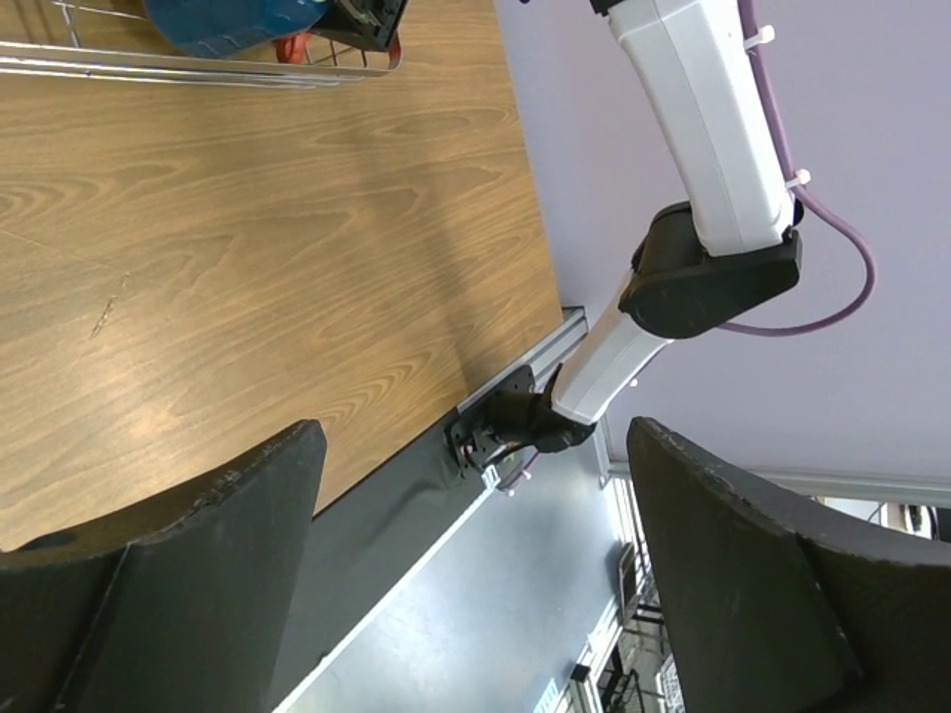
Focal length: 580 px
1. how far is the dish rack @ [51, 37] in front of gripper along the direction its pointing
31.5 cm.
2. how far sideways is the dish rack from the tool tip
27.3 cm left.
